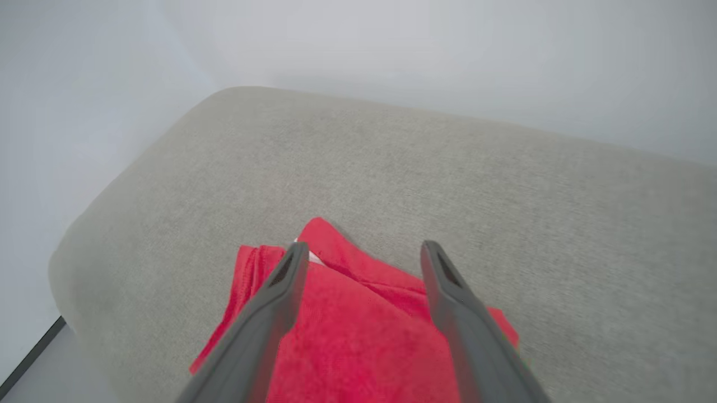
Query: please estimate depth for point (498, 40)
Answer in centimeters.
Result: It's about 40.8 centimeters away.
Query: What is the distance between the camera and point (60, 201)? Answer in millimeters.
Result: Depth: 677 millimeters.
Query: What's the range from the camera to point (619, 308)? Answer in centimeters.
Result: That's 20.0 centimeters.
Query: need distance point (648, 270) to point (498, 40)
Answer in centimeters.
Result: 35.9 centimeters or so.
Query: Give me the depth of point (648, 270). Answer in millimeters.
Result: Its depth is about 210 millimeters.
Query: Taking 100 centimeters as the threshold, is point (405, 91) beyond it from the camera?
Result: no
